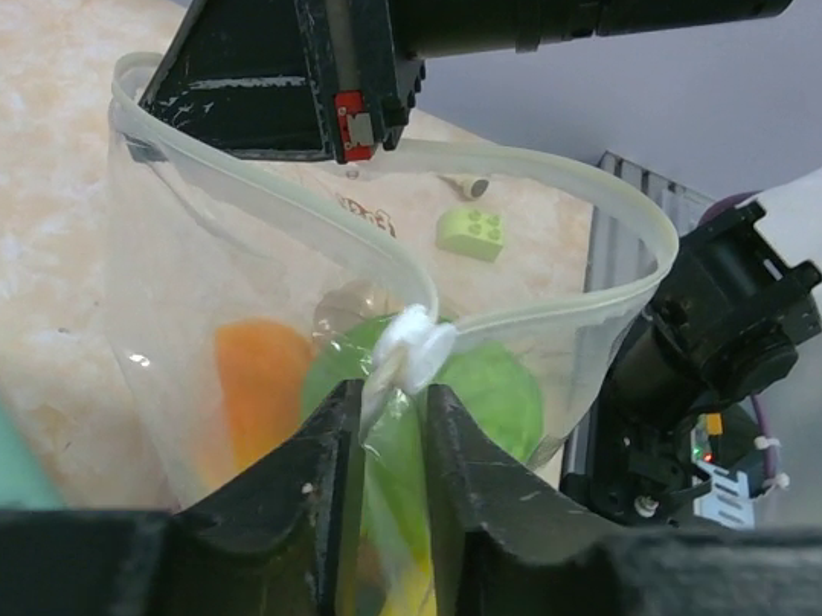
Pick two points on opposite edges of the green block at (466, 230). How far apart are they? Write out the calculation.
Real size: about 5.3 cm
Endpoints: (437, 223), (504, 241)
Size in pixels = sqrt((504 - 437)^2 + (241 - 223)^2) = 69 px
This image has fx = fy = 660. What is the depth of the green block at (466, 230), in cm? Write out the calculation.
Depth = focal length * real size / size in pixels = 660 * 5.3 / 69 = 50.7 cm
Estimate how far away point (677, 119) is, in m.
0.637
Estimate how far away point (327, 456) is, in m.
0.101
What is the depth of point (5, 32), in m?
0.523
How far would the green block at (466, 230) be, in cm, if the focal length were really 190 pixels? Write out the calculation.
Depth = focal length * real size / size in pixels = 190 * 5.3 / 69 = 14.6 cm
